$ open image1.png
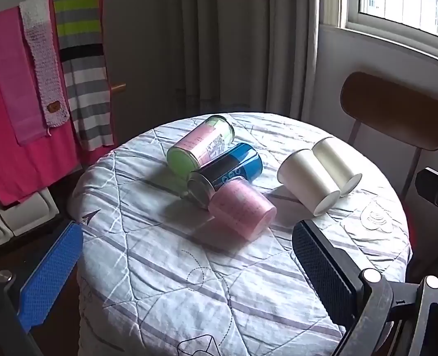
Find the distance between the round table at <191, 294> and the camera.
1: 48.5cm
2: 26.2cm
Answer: 2
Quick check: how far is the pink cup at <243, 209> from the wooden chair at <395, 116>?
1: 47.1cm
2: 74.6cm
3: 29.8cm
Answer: 2
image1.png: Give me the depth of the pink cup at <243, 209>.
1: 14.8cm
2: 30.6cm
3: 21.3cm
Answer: 2
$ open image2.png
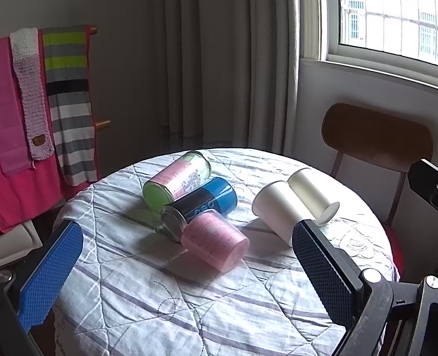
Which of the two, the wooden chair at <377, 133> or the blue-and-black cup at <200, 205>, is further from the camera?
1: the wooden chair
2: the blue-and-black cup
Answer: 1
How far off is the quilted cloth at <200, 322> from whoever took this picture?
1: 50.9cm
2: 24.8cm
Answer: 2
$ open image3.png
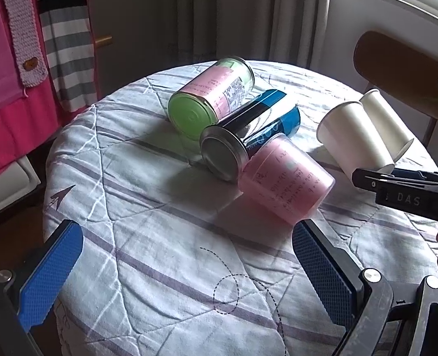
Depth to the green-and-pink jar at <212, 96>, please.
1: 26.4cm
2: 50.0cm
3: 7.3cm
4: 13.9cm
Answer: 1
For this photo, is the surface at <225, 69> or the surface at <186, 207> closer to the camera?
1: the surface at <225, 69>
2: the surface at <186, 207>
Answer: 2
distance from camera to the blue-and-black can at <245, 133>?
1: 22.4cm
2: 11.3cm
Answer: 1
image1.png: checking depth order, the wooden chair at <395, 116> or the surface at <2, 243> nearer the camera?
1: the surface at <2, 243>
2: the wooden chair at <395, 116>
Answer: 2
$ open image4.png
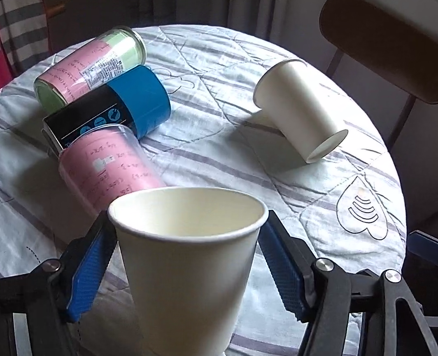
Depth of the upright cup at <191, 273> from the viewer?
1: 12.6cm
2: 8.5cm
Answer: 2
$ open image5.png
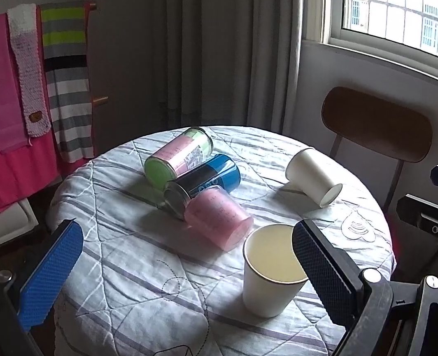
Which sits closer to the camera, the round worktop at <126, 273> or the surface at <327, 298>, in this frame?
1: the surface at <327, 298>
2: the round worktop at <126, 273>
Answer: 1
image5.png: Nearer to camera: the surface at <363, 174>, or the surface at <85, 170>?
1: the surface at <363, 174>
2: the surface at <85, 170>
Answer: 2
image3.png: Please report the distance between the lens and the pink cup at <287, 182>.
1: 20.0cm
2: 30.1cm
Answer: 1
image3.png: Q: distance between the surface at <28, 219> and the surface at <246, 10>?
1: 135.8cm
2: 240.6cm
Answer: 1
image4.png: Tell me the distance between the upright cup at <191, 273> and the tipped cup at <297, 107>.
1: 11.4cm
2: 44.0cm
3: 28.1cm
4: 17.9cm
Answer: 4
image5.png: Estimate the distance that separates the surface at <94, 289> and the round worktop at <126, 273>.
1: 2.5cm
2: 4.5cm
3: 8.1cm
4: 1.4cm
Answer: 2
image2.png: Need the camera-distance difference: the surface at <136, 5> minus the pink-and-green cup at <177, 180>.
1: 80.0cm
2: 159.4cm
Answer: 1
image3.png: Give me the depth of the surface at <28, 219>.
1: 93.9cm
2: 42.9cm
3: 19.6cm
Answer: 1
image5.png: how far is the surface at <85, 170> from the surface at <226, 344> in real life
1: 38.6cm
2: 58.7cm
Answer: 1
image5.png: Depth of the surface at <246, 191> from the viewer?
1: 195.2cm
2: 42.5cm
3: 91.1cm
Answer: 2
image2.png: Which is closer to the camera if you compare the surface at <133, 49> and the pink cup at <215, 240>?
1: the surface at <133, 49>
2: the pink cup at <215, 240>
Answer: 2
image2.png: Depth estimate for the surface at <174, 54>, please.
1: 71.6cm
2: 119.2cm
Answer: 2
